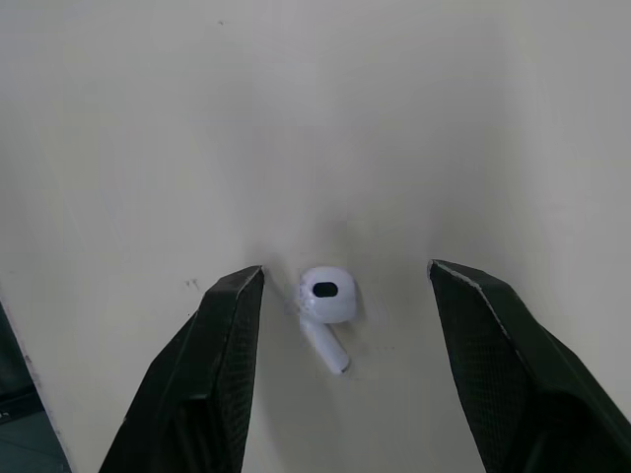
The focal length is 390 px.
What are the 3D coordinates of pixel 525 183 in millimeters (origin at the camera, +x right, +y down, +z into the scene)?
(56, -14, 103)

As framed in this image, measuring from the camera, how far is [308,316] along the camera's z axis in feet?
0.339

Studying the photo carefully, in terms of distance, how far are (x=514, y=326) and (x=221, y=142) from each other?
80mm

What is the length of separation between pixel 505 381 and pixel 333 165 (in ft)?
0.208

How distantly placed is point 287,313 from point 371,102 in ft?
0.197

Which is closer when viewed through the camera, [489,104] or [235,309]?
[235,309]

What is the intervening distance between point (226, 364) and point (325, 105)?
0.068 m

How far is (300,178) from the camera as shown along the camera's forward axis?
4.02 inches

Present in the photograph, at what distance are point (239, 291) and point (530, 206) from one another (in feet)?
0.262

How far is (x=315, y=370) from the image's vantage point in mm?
106

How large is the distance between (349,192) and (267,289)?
0.034 metres

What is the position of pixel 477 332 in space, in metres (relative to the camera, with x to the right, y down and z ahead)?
(0.031, 0.018, 0.073)

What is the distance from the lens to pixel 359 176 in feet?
0.335

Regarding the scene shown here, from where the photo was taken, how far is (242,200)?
10.3 cm

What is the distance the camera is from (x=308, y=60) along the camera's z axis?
0.099 meters

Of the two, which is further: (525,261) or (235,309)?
(525,261)

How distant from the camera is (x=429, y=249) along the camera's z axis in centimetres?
10.4

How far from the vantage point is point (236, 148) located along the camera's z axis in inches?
3.99

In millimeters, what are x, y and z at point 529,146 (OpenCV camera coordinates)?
(57, -24, 102)

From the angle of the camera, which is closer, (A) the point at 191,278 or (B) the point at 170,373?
(B) the point at 170,373

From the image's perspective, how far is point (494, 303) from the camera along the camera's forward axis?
2.77 inches
